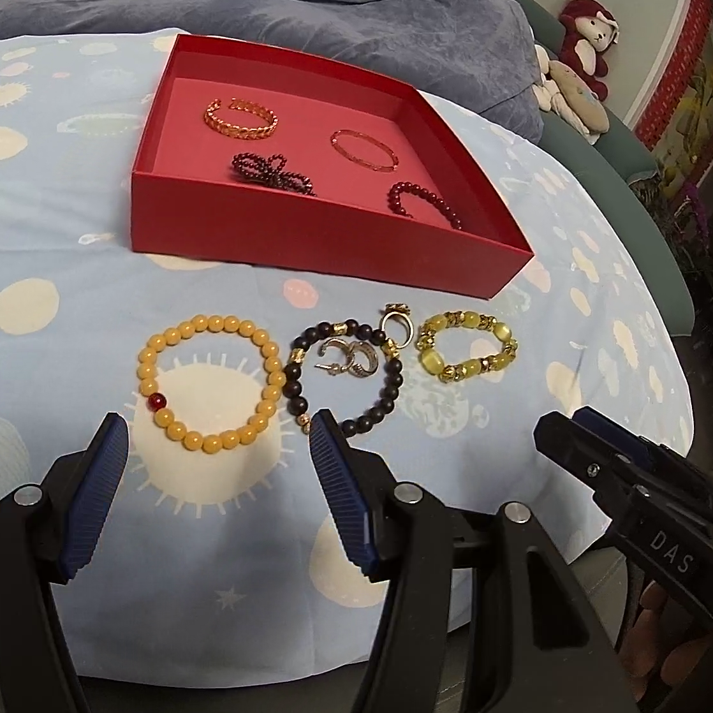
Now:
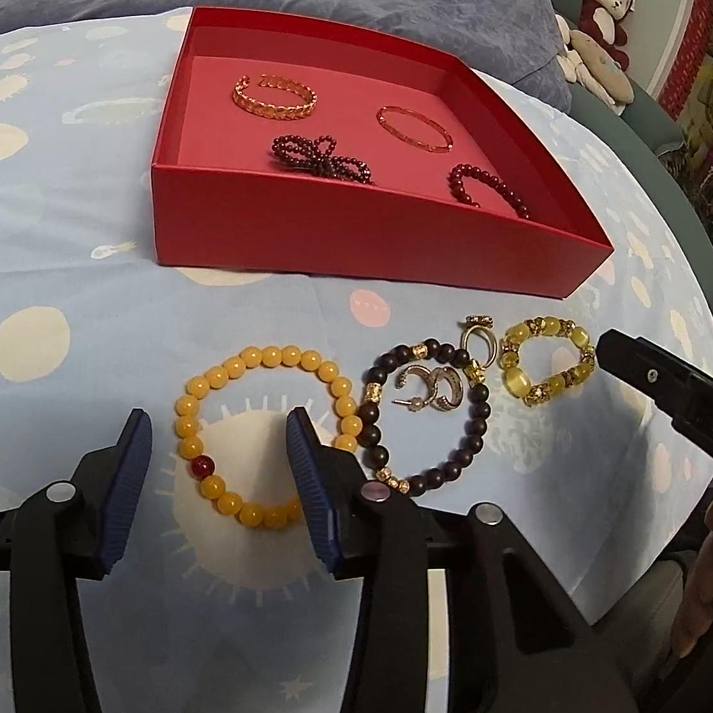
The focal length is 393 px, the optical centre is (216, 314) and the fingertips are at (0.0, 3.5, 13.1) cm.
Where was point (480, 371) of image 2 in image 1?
[395, 348]
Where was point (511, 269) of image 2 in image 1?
[430, 267]
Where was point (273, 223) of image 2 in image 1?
[223, 221]
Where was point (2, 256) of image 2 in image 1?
[4, 238]
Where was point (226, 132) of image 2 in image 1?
[195, 147]
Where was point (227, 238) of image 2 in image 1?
[187, 231]
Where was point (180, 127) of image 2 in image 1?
[157, 141]
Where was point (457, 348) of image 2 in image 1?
[375, 329]
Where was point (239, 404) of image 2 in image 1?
[188, 357]
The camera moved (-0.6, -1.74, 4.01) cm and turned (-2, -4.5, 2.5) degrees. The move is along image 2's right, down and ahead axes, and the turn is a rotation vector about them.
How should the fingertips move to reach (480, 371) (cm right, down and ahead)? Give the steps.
Match in image 1: (395, 348)
Lens distortion: too large to triangulate
Estimated depth ≈ 14.0 cm
Right of the camera ≈ 11.3 cm
Down from the camera ≈ 2.4 cm
Offset = (right, down, depth) - fingertips = (11.3, 2.4, 14.0) - (0.0, 3.5, 13.1) = (11.3, -1.1, 0.9) cm
Is that point where the fingertips would close? no
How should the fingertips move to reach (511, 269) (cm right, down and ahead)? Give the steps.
Match in image 1: (430, 267)
Lens distortion: too large to triangulate
Estimated depth ≈ 15.1 cm
Right of the camera ≈ 14.4 cm
Down from the camera ≈ -2.2 cm
Offset = (right, down, depth) - fingertips = (14.4, -2.2, 15.1) - (0.0, 3.5, 13.1) = (14.4, -5.7, 2.0) cm
Is that point where the fingertips would close? no
